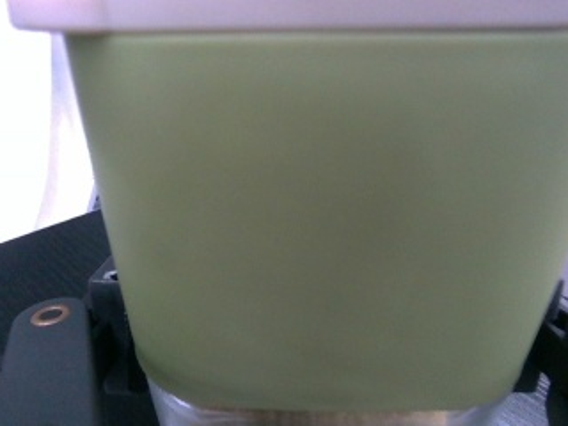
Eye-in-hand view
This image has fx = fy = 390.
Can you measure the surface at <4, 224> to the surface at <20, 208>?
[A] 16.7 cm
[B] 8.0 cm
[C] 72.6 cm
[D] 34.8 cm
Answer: B
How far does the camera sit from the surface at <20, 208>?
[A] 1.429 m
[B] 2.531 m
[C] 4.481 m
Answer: A
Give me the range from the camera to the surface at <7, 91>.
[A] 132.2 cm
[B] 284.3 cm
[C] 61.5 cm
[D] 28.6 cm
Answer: A
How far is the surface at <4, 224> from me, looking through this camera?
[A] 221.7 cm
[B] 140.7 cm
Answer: B
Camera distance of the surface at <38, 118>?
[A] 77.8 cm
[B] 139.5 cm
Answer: B
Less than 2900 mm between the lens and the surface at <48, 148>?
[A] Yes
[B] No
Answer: A
